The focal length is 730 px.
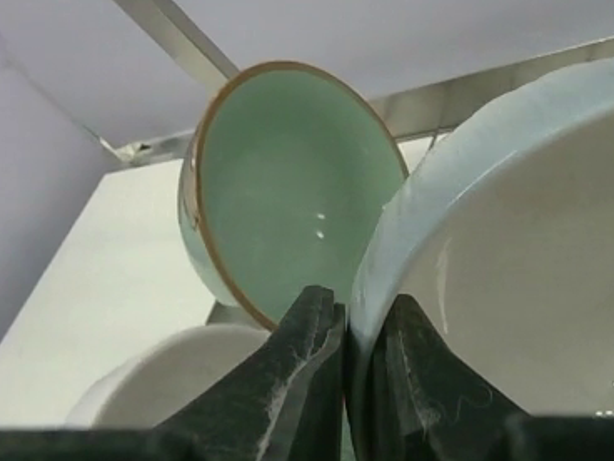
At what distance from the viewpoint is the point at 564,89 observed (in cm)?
12.0

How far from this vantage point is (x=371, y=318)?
0.12 m

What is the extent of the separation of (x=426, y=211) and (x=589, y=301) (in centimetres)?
7.8

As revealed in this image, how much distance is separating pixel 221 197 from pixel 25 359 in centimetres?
36.7

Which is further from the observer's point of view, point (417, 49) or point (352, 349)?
point (417, 49)

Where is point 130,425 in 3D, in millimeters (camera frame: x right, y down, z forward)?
(-52, 58, 225)

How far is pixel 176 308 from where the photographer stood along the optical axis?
0.50 m

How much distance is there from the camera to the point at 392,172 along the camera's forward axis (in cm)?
33.3

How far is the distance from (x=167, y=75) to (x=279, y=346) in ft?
1.79

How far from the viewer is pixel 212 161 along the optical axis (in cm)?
27.6

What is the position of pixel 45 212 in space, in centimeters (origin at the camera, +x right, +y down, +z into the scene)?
(-24.2, -1.7, 70.4)

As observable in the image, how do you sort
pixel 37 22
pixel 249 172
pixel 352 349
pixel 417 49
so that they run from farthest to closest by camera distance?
1. pixel 37 22
2. pixel 417 49
3. pixel 249 172
4. pixel 352 349

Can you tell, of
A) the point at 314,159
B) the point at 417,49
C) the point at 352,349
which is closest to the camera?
the point at 352,349

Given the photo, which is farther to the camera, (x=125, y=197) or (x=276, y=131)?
(x=125, y=197)

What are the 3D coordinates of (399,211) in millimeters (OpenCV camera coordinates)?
(16, -3, 125)

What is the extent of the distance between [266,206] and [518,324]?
0.15 meters

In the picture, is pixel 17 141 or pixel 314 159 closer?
pixel 314 159

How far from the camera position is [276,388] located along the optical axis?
94 mm

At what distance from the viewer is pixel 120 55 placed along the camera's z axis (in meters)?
0.62

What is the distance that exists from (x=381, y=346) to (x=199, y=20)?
0.48m

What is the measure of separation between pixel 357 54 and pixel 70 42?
0.26m

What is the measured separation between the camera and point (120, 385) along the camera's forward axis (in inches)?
8.86

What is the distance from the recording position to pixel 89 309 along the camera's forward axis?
56.7 cm
